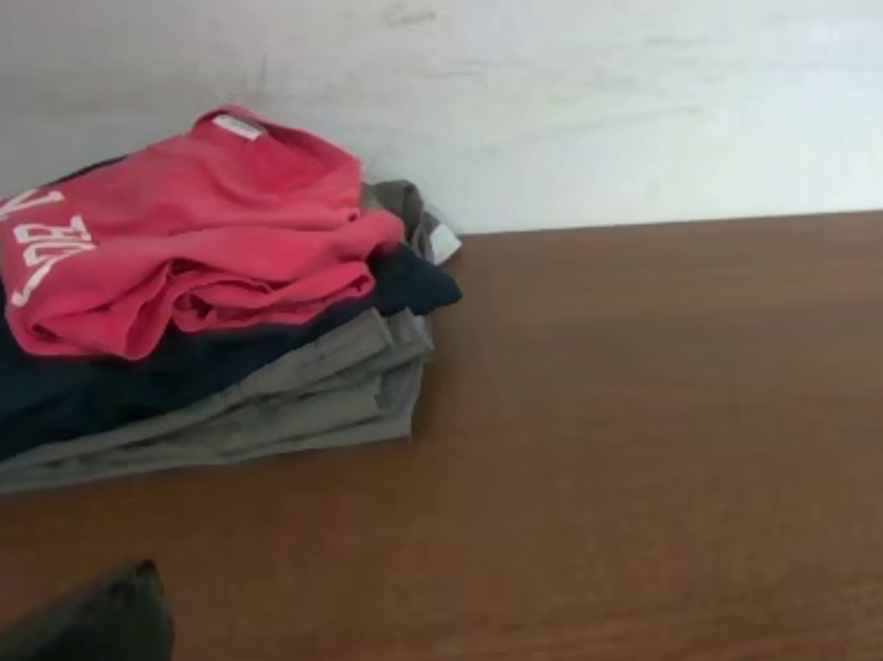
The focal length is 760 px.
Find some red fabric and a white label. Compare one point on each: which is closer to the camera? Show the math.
Red fabric: pixel (209, 234), depth ≈ 39.1 cm
White label: pixel (225, 122), depth ≈ 50.7 cm
Comparison: 39.1 < 50.7
Closer to the camera: red fabric
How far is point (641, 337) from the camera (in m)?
0.48
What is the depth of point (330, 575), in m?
0.32
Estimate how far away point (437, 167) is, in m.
0.59
